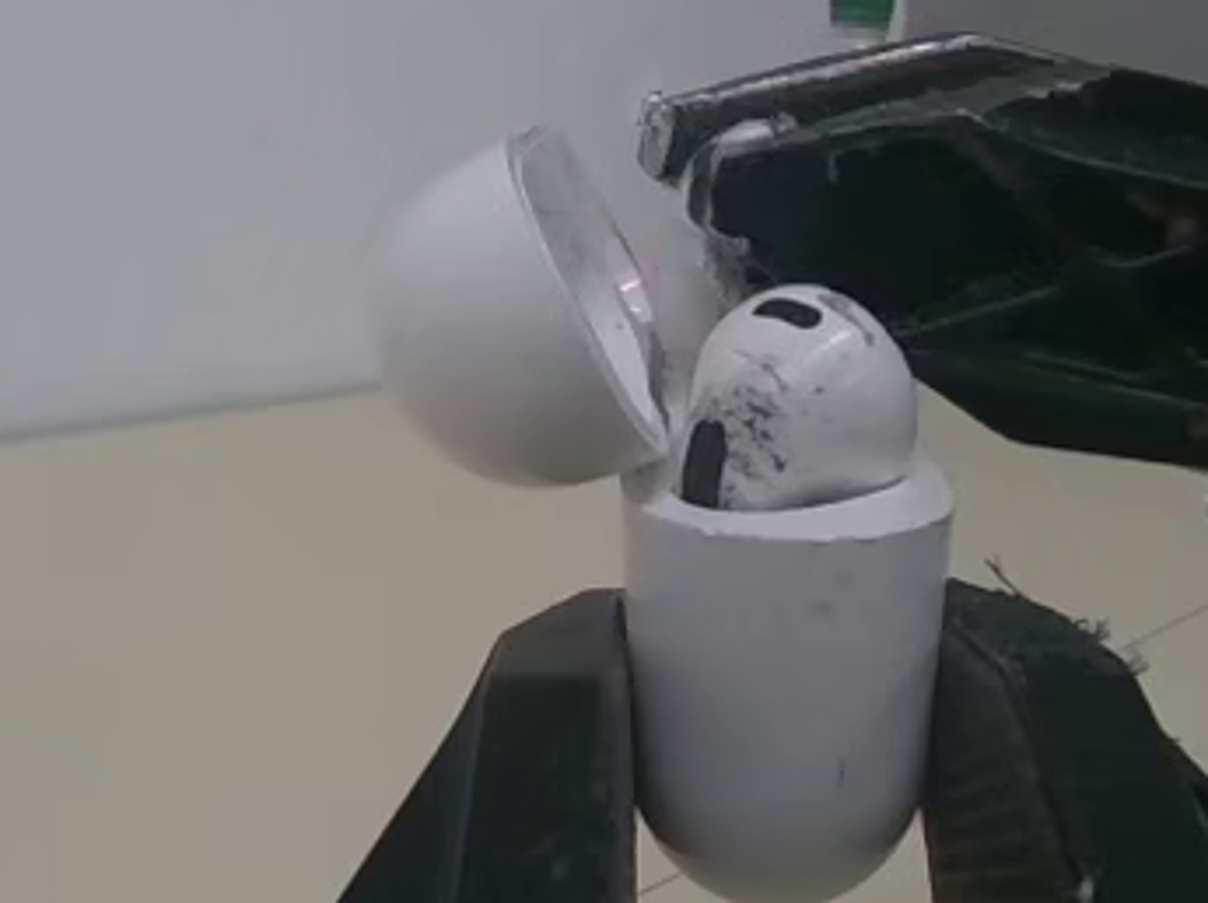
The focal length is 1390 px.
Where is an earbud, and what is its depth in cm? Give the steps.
Location: (807, 397)
Endpoints: (688, 399), (915, 399)
Span in the image = 915 - 688 = 227 px
Real span: about 1.3 cm
Distance = focal length * real span / span in the image = 1390 * 1.3 / 227 = 8.0 cm
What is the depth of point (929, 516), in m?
0.08
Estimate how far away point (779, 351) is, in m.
0.08
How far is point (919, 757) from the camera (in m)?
0.09
